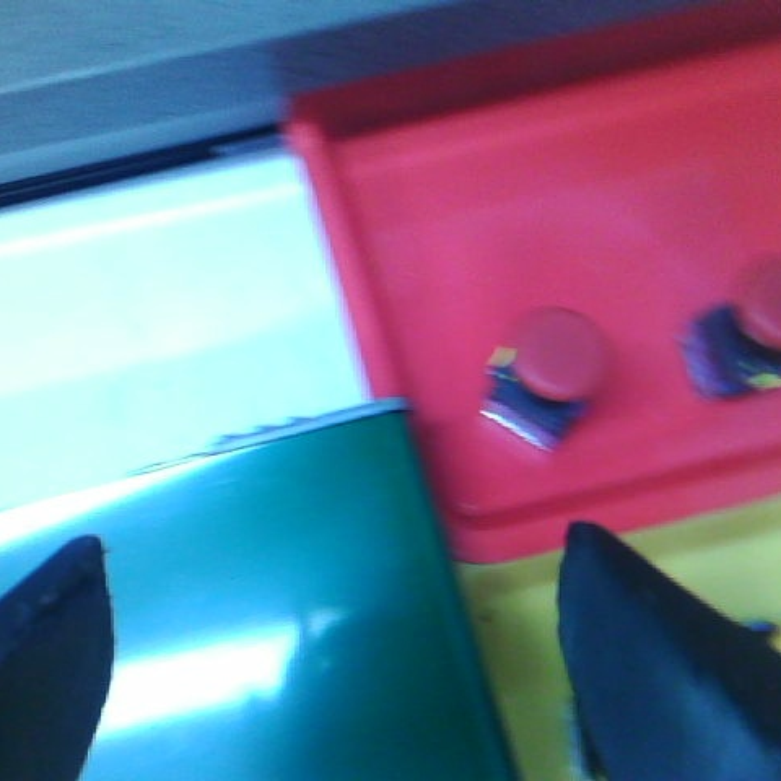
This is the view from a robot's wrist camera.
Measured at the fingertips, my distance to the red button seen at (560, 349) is 21.5 cm.
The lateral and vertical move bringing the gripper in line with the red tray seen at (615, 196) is 14.2 cm to the right and 1.0 cm up.
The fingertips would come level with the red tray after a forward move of 32.4 cm.
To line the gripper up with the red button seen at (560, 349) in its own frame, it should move 8.4 cm to the right and 2.9 cm down.
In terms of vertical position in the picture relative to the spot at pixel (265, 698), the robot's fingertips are further up.
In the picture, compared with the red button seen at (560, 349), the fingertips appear lower.
